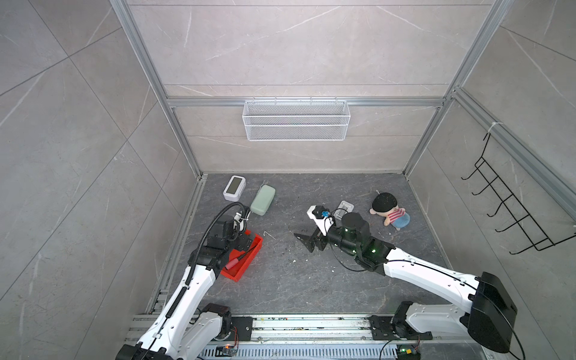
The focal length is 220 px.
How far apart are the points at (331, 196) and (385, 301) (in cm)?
51.6
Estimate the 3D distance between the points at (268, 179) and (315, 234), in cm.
61.9
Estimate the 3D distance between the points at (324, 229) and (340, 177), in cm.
60.8
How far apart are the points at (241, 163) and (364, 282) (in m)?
0.853
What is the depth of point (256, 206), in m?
1.040
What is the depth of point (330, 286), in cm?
84.7
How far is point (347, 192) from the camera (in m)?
1.149
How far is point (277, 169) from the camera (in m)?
1.270
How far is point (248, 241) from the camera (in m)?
0.748
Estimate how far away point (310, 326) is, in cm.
76.5
